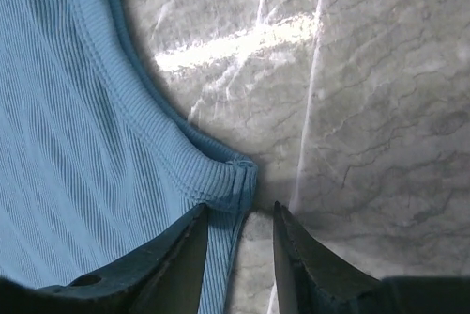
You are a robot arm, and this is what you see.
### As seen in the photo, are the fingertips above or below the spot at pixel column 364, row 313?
Above

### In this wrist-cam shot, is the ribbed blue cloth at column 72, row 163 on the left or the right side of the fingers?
Left

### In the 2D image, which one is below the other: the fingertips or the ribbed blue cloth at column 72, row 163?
The fingertips

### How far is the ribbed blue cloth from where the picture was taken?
~18.2 cm

